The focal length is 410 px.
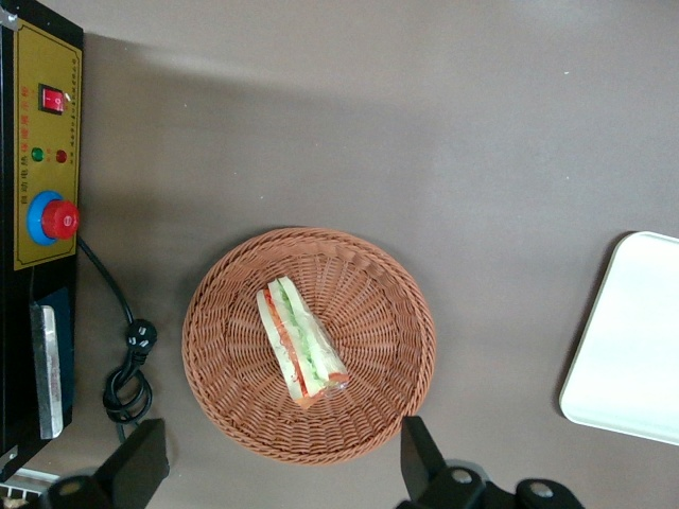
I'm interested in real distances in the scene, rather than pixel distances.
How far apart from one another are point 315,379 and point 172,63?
0.390m

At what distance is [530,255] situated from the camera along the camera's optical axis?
1.688 ft

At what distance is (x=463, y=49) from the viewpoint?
470 mm

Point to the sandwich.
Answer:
(300, 341)

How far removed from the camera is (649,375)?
542 mm

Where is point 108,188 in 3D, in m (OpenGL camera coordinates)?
(-0.284, 0.087, -0.497)

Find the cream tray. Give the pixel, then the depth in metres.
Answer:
[631, 339], 0.532 metres

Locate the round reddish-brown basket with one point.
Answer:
(371, 308)

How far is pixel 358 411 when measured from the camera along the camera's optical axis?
0.529m

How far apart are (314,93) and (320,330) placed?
0.898ft

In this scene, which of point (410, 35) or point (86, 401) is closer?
point (410, 35)

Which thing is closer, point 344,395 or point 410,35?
point 410,35

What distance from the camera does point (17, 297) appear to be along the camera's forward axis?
15.72 inches

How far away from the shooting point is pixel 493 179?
0.497 m

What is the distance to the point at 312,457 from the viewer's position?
50.1 centimetres

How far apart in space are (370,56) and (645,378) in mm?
542

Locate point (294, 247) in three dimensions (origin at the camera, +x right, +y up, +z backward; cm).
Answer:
(-5.6, 1.4, -47.7)

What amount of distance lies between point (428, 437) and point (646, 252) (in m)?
0.526

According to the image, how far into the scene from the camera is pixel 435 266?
516mm

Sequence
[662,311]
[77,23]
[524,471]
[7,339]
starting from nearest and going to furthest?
1. [7,339]
2. [77,23]
3. [662,311]
4. [524,471]
